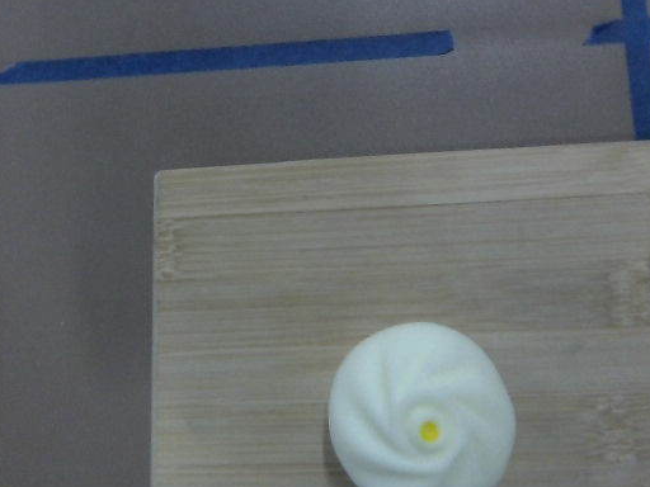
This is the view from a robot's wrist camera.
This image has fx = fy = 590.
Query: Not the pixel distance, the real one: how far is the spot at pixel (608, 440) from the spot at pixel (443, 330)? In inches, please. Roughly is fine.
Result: 3 in
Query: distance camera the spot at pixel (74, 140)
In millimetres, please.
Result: It's roughly 243 mm from the lens.
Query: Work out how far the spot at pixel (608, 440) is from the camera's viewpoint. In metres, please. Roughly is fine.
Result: Roughly 0.20 m.
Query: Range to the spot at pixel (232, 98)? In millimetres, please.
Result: Approximately 238 mm.
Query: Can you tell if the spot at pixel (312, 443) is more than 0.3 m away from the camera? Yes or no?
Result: No
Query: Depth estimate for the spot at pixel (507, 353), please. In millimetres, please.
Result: Depth: 203 mm.
